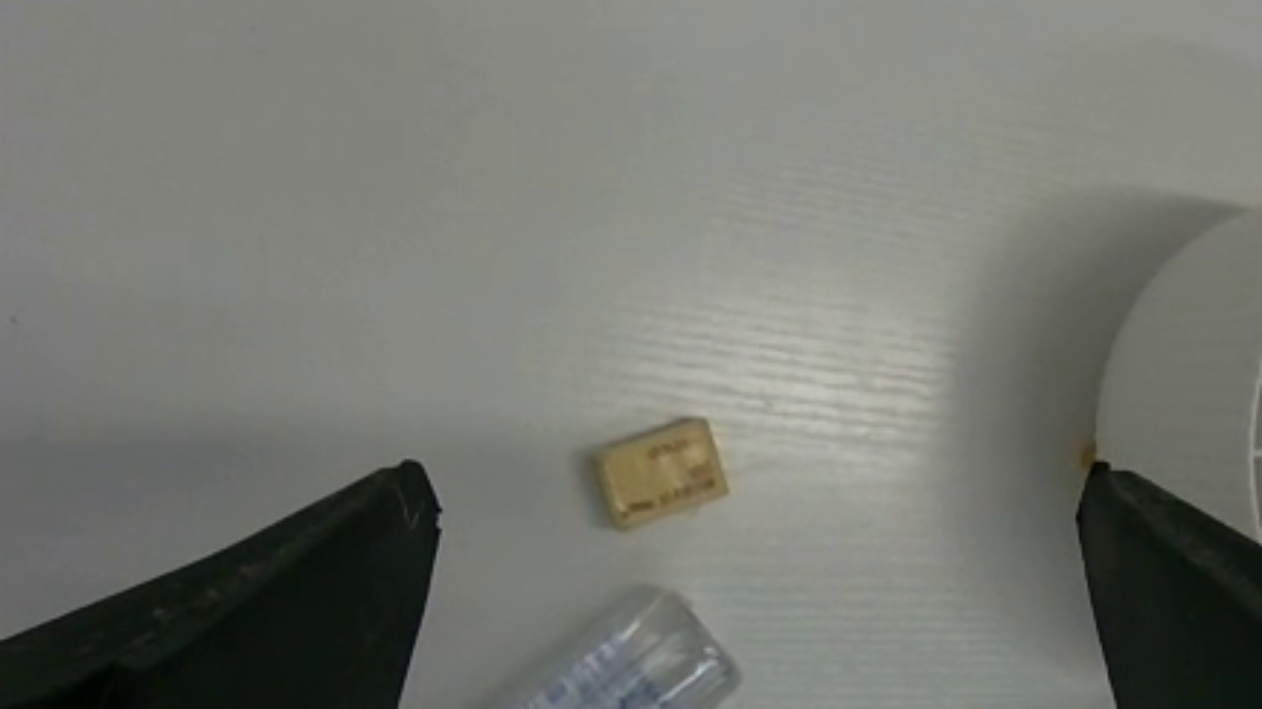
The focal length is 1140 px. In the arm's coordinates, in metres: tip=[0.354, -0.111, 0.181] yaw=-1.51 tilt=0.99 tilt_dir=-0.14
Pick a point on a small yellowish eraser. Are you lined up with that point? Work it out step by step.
Small yellowish eraser: at (667, 469)
Going straight down, the gripper lands at: (604, 477)
Error right in the picture: about 0.017 m
Error up in the picture: about 0.002 m
Picture right, in the arm's axes = (cos(yaw), sin(yaw)) = (cos(-1.51), sin(-1.51)) = (0.061, -0.998)
Picture up, in the arm's axes = (-sin(yaw), cos(yaw)) = (0.998, 0.061)
Move = error right * picture right + error up * picture up = 0.017 * (0.061, -0.998) + 0.002 * (0.998, 0.061) = (0.003, -0.017) m
Target = tip + move = (0.354, -0.111) + (0.003, -0.017) = (0.357, -0.128) m
Length of the move = sqrt(0.003^2 + (-0.017)^2) = 0.017 m
Lined up (within 0.02 m)? 0.017 < 0.02, so yes
